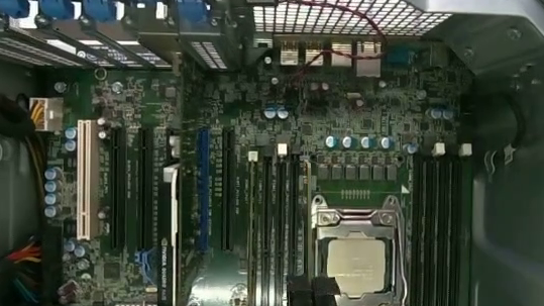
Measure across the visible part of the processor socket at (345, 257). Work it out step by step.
Physical span ~ 6.7 cm
Edge pixels: (315, 260), (402, 254)
Span in the image = sqrt((402 - 315)**2 + (260 - 254)**2) = 87 px
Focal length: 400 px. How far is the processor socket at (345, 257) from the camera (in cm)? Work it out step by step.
Depth = focal length * physical span / span in the image = 400 * 6.7 / 87 = 30.8 cm
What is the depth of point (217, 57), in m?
0.247
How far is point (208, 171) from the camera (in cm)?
30.0
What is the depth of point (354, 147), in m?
0.304
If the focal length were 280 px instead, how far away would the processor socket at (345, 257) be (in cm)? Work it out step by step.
Depth = focal length * physical span / span in the image = 280 * 6.7 / 87 = 21.6 cm
